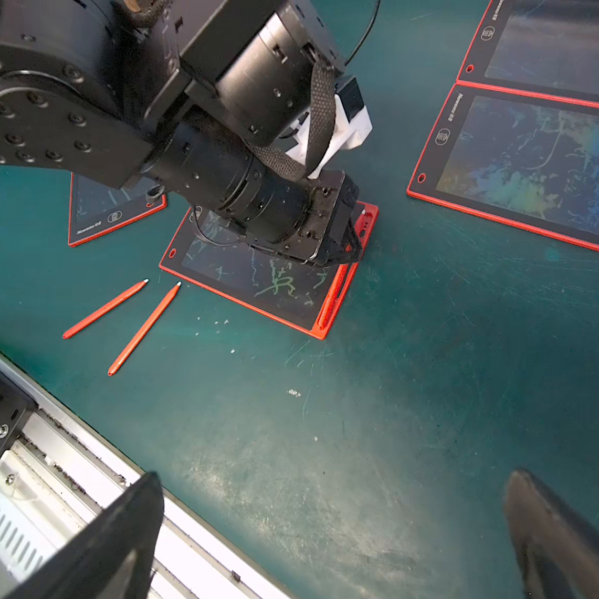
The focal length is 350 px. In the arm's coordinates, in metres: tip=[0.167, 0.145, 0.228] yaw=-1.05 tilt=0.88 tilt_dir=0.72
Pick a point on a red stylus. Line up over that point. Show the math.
Red stylus: pixel (145, 329)
Going straight down, the gripper lands at: (393, 470)
Gap right in the picture ≈ -0.264 m
Gap up in the picture ≈ 0.129 m
Picture right, in the arm's axes = (cos(yaw), sin(yaw)) = (cos(-1.05), sin(-1.05)) = (0.498, -0.867)
Picture up, in the arm's axes = (-sin(yaw), cos(yaw)) = (0.867, 0.498)
Move = gap right · picture right + gap up · picture up = -0.264 · (0.498, -0.867) + 0.129 · (0.867, 0.498) = (-0.020, 0.293) m
Target = tip + move = (0.167, 0.145) + (-0.020, 0.293) = (0.147, 0.438) m
Distance to move = √((-0.020)² + 0.293²) = 0.294 m
Already lined up (within 0.02 m)? 0.294 ≥ 0.02, so no
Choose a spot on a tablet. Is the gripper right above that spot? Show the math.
Tablet: pixel (285, 290)
Going straight down, the gripper lands at: (393, 470)
Gap right in the picture ≈ -0.101 m
Gap up in the picture ≈ 0.160 m
Picture right, in the arm's axes = (cos(yaw), sin(yaw)) = (cos(-1.05), sin(-1.05)) = (0.498, -0.867)
Picture up, in the arm's axes = (-sin(yaw), cos(yaw)) = (0.867, 0.498)
Move = gap right · picture right + gap up · picture up = -0.101 · (0.498, -0.867) + 0.160 · (0.867, 0.498) = (0.088, 0.167) m
Target = tip + move = (0.167, 0.145) + (0.088, 0.167) = (0.255, 0.312) m
Distance to move = √(0.088² + 0.167²) = 0.189 m
Lined up (within 0.02 m)? 0.189 ≥ 0.02, so no
